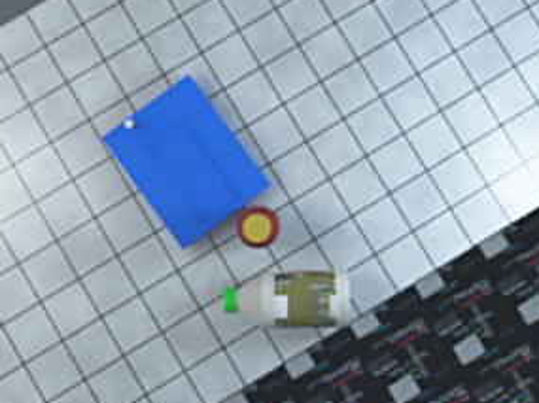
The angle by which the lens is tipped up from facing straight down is 1°.
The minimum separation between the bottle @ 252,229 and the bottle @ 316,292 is 1.2 in.
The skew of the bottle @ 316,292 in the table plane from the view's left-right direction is 1°.
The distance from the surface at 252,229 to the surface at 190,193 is 5.3 in.
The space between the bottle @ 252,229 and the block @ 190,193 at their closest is 0.3 in.
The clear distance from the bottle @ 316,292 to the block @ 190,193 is 2.6 in.
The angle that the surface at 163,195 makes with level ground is 0°.
